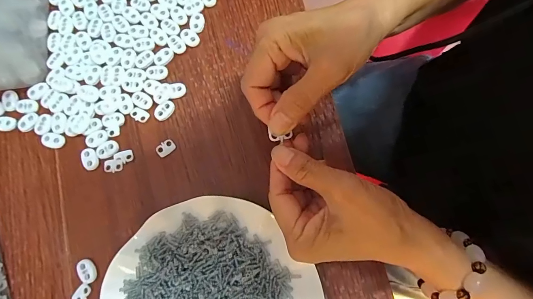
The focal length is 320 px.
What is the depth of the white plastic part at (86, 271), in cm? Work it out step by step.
Opposite edges: (86, 258), (86, 283)
Physical size ≈ 2.4 cm
Size in the image = 283 - 258 = 25 px
Distance from the camera = focal length · physical size / size in the image = 320 · 2.4 / 25 = 30.7 cm
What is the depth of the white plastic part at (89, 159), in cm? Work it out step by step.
Opposite edges: (89, 148), (89, 171)
Physical size ≈ 2.3 cm
Size in the image = 171 - 148 = 23 px
Distance from the camera = focal length · physical size / size in the image = 320 · 2.3 / 23 = 32.0 cm
